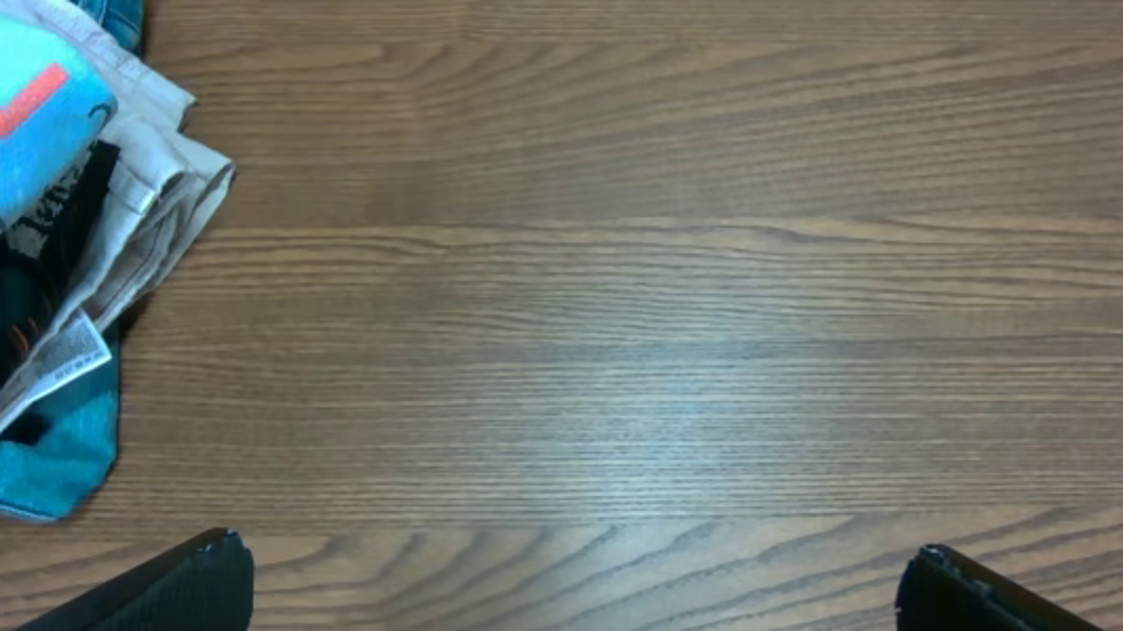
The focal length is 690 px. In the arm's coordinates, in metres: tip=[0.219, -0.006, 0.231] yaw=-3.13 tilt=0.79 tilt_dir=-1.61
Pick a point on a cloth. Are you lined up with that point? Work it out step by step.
Cloth: at (9, 102)
Where the gripper would land if lowered straight down: (550, 564)
Error right in the image ≈ -0.184 m
Error up in the image ≈ 0.143 m
Image right, in the arm's axes = (cos(yaw), sin(yaw)) = (cos(-3.13), sin(-3.13)) = (-1.000, -0.012)
Image up, in the arm's axes = (-sin(yaw), cos(yaw)) = (0.012, -1.000)
Move = error right * image right + error up * image up = -0.184 * (-1.000, -0.012) + 0.143 * (0.012, -1.000) = (0.186, -0.141) m
Goal = tip + move = (0.219, -0.006) + (0.186, -0.141) = (0.405, -0.147) m
Length of the move = sqrt(0.186^2 + (-0.141)^2) = 0.233 m
Lined up (within 0.02 m)? 0.233 >= 0.02, so no
